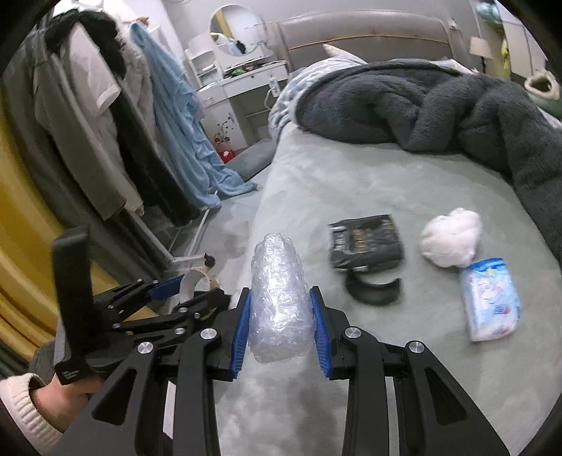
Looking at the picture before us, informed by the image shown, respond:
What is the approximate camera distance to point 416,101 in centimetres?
29.5

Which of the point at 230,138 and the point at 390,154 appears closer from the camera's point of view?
the point at 390,154

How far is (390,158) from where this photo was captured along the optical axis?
32.1 centimetres

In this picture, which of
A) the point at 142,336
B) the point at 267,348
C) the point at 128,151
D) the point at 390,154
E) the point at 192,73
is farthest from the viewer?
the point at 192,73

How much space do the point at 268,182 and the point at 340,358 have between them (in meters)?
0.386

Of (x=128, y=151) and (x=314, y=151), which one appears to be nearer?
(x=314, y=151)

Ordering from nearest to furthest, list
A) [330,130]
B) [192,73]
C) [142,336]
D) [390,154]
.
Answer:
[142,336] < [390,154] < [330,130] < [192,73]

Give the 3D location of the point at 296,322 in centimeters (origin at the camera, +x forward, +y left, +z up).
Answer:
(8.9, -0.7, -3.8)

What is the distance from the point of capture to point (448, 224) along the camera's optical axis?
0.492 ft

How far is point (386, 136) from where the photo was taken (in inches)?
13.94

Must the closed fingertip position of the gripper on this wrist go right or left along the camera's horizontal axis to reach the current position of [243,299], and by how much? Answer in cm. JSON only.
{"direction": "left", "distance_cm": 1.9}

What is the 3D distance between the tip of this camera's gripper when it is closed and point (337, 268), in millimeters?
83

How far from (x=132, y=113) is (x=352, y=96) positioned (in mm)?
605

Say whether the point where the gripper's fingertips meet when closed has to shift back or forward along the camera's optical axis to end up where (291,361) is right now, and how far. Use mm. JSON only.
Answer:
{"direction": "forward", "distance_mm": 26}

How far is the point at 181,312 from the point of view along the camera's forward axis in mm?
150

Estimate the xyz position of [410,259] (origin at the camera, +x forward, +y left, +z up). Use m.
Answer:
(0.183, -0.127, -0.022)

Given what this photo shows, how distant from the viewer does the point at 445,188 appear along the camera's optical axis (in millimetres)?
232

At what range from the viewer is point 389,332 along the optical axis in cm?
14.4

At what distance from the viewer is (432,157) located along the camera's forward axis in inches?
11.43

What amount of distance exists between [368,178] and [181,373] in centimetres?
32.1

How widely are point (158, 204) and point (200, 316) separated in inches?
23.76

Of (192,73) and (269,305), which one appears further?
(192,73)

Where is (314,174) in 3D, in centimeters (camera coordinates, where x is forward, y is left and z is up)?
(34.6, -5.6, 10.3)

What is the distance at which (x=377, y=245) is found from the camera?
18.9cm

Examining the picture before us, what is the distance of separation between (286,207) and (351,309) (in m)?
0.186

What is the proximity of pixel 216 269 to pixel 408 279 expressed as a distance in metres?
0.829

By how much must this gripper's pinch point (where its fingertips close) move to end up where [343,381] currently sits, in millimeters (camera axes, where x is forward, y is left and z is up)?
(0, -45, -71)
